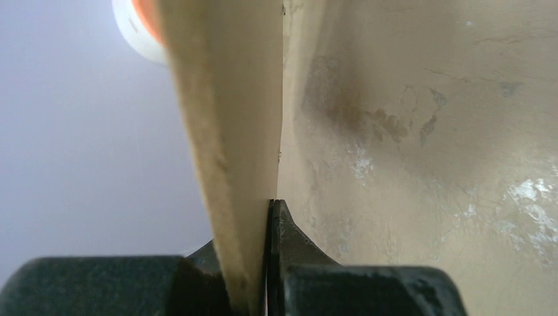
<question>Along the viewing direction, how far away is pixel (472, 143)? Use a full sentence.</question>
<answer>Relative to the camera, pixel (472, 143) sits at a depth of 331 millimetres.</answer>
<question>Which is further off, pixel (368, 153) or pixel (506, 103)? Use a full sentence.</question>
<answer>When pixel (368, 153) and pixel (506, 103) are compared by camera distance, the farther is pixel (368, 153).</answer>
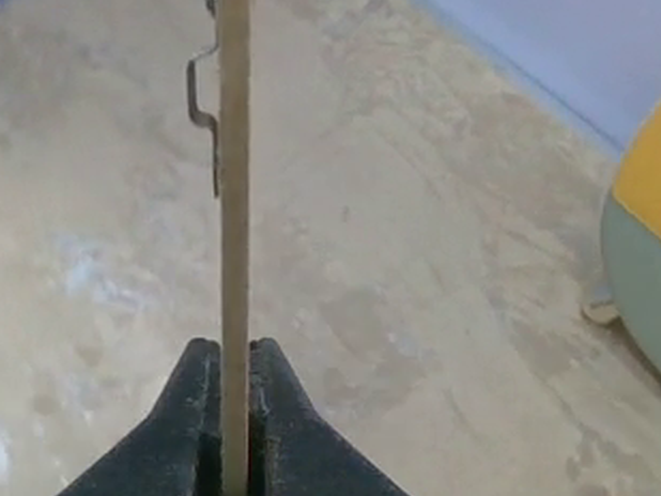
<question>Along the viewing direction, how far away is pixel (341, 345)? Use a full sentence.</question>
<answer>Relative to the camera, pixel (341, 345) sits at a depth of 527 millimetres.</answer>
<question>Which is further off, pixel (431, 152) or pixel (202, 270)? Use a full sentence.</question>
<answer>When pixel (431, 152) and pixel (202, 270) are compared by camera distance, the farther is pixel (431, 152).</answer>
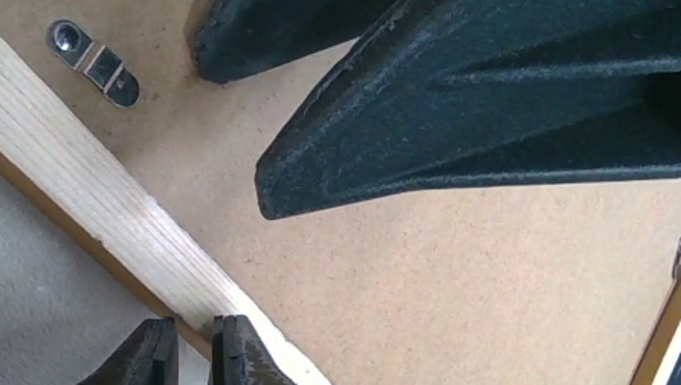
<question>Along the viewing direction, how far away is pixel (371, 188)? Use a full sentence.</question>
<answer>Relative to the camera, pixel (371, 188) sits at a depth of 120 millimetres.</answer>
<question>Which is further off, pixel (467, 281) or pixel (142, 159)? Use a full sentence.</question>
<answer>When pixel (467, 281) and pixel (142, 159) are compared by camera distance, the farther is pixel (467, 281).</answer>
